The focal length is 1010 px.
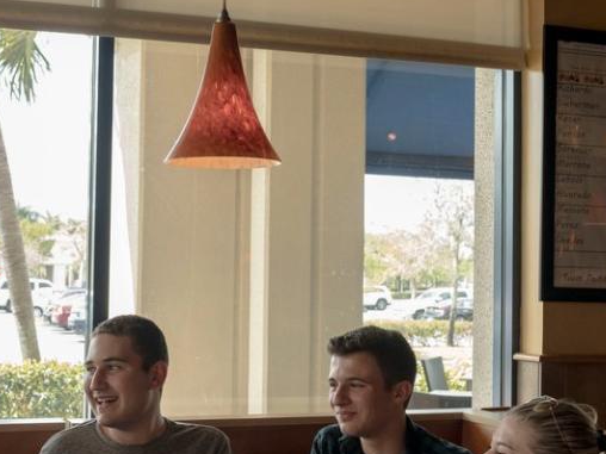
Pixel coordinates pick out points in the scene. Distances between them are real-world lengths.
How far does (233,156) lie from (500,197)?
75.6 inches

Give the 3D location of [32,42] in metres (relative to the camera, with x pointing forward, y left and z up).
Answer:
(3.35, 0.91, 0.62)

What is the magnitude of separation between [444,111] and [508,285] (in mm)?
728

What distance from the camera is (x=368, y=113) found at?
3842 mm

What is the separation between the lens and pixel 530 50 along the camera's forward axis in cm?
397

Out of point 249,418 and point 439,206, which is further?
point 439,206

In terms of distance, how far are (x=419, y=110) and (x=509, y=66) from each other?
0.39m

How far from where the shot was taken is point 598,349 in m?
3.89

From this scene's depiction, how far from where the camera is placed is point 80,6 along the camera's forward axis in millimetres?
3352

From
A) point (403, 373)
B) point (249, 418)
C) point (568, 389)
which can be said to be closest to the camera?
point (403, 373)

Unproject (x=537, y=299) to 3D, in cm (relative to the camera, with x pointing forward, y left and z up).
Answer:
(385, -89, -28)

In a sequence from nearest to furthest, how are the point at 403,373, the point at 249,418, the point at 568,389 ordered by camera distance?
the point at 403,373 → the point at 249,418 → the point at 568,389

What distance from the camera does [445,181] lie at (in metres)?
4.00

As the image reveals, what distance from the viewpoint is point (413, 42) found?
3836 millimetres

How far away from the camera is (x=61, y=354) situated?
11.1 feet

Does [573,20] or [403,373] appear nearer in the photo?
[403,373]

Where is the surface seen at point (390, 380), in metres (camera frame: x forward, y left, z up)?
(2.63, -0.23, -0.40)

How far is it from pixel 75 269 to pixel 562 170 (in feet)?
6.09

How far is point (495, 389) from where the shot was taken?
3990 millimetres

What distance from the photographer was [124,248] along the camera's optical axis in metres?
3.44

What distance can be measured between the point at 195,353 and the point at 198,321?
114 millimetres

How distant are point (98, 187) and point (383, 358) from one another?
4.17ft
